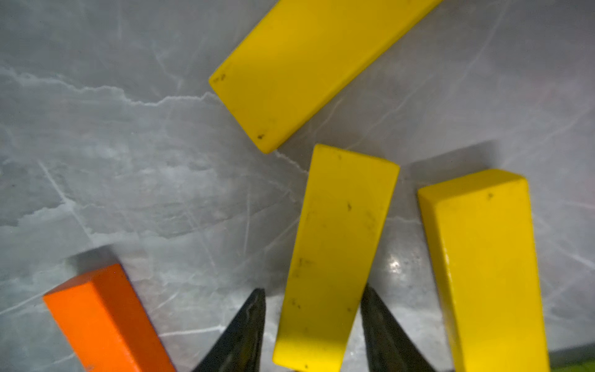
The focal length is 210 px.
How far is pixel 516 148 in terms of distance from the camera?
0.256 feet

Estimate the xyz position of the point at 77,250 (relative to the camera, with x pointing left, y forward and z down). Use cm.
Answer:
(11.6, 10.6, 3.3)

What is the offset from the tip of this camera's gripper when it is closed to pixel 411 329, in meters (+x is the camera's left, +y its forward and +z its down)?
(-0.048, 0.002, 0.014)

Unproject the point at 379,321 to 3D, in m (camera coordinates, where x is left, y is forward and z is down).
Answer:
(-0.026, 0.073, 0.046)

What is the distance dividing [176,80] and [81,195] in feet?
0.235

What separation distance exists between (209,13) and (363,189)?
0.274 ft

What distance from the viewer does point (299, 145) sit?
0.085 meters

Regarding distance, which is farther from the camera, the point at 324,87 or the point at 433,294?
the point at 433,294

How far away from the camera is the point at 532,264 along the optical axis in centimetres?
7.2

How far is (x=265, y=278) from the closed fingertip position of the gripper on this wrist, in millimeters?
21

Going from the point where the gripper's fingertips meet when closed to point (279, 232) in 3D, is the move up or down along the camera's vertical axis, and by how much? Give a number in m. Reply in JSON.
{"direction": "up", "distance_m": 0.029}

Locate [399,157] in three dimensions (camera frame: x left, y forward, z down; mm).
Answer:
(-37, 83, -9)

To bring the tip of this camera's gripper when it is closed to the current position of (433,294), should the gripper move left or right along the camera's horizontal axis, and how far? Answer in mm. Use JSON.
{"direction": "right", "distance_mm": 56}

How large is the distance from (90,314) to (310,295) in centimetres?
10.2

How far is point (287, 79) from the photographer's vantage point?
0.068m

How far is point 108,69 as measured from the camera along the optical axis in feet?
0.281

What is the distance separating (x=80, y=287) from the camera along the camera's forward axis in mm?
93

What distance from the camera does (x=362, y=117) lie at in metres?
0.081

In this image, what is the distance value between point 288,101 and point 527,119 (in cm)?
8.7

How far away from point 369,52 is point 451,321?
99mm

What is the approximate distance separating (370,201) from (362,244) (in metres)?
0.016

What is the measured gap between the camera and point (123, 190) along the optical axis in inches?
3.79

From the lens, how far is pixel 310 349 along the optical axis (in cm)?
8.9

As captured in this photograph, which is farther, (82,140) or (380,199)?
(82,140)
